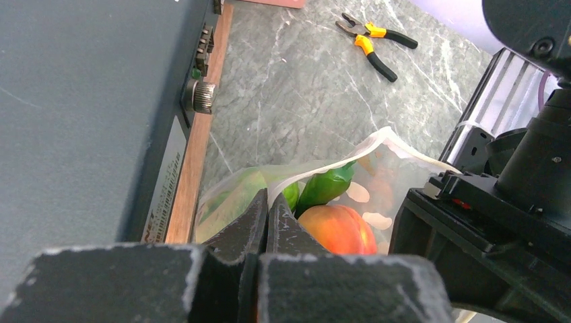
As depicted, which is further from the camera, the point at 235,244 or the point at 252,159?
the point at 252,159

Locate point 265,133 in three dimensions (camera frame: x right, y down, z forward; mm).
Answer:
(-27, -42, 408)

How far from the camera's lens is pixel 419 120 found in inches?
17.77

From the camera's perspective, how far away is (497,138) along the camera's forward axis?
32.3 cm

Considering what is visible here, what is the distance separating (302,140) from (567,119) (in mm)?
306

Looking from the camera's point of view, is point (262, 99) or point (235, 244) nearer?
point (235, 244)

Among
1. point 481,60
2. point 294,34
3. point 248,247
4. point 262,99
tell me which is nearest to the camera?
point 248,247

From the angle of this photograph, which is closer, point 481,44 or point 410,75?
point 410,75

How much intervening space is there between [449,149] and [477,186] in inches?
13.35

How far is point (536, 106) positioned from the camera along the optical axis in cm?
49.0

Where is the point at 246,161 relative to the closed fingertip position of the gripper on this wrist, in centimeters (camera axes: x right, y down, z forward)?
(-4.5, -1.9, 24.3)

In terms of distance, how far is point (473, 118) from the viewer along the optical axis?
0.47 meters

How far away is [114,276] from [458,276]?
166 mm

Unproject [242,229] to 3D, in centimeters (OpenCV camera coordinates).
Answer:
(-1.4, 2.1, 9.3)

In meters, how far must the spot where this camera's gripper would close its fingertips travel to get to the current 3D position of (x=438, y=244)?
0.09

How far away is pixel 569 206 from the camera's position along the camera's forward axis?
0.400ft

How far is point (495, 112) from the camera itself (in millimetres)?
474

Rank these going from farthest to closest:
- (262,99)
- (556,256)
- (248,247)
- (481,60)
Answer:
(481,60), (262,99), (556,256), (248,247)

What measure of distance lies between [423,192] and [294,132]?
10.56 inches

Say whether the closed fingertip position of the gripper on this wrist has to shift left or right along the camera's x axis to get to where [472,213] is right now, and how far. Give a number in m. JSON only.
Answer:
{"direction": "right", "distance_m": 0.103}

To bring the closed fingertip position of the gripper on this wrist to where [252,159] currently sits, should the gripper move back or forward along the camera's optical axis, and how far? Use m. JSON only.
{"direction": "forward", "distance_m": 0.245}

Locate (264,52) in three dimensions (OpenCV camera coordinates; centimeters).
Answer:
(-3.1, -17.1, 44.9)

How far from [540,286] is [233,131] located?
34.8 cm

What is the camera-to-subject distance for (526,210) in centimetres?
12.8

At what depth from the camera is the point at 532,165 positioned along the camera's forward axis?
132 mm

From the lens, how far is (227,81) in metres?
0.42

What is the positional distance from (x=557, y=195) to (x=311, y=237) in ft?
0.38
